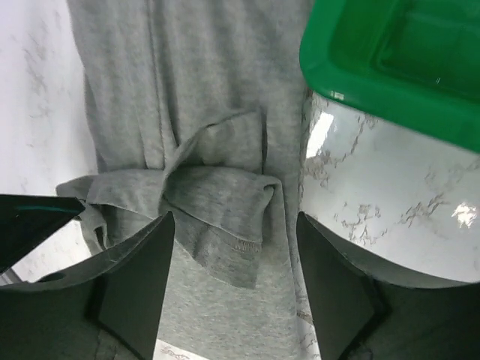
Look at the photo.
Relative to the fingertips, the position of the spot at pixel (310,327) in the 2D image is lower.
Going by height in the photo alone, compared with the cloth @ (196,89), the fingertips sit lower.
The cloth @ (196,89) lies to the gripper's left.
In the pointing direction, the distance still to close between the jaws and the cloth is 10.3 cm.
